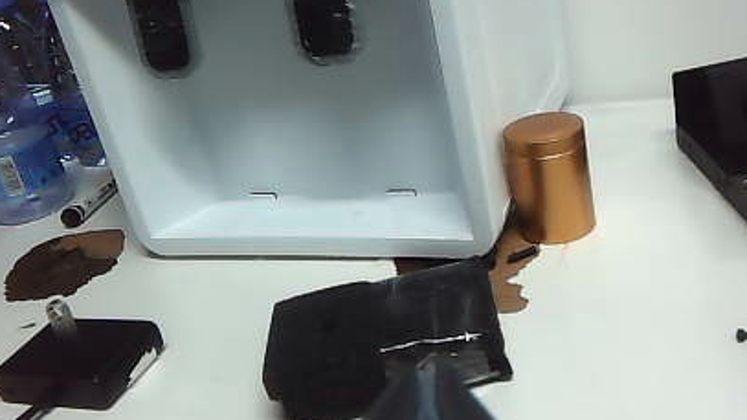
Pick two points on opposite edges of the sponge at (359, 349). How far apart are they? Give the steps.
Real span ≈ 10.7 cm
Endpoints: (262, 374), (495, 315)
Span in the image = √((495 − 262)² + (374 − 315)²) = 240 px
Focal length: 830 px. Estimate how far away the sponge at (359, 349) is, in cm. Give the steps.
Distance from the camera = focal length × real span / span in the image = 830 × 10.7 / 240 = 37.0 cm
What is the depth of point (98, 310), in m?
0.50
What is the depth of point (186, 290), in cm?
50.3
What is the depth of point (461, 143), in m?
0.44
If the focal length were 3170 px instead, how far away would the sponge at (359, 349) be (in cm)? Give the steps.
Distance from the camera = focal length × real span / span in the image = 3170 × 10.7 / 240 = 141.3 cm
